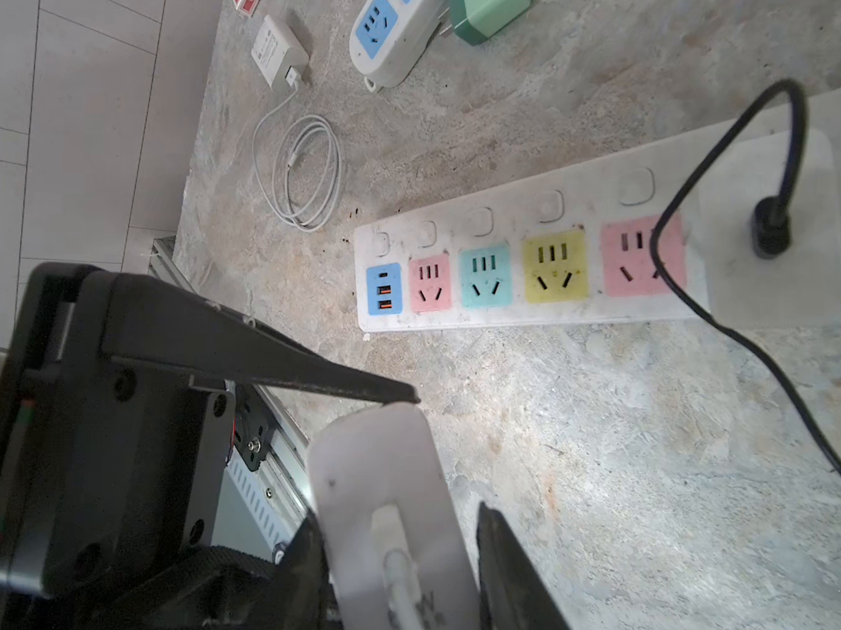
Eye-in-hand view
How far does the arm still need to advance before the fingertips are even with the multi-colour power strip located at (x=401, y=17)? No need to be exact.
approximately 30 cm

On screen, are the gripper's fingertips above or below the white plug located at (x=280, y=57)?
below

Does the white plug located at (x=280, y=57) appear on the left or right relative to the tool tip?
left

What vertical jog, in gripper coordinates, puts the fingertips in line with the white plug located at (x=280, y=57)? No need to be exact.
up 10 cm

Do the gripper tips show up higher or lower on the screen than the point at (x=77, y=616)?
higher

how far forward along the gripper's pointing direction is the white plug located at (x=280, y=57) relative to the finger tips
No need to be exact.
approximately 41 cm

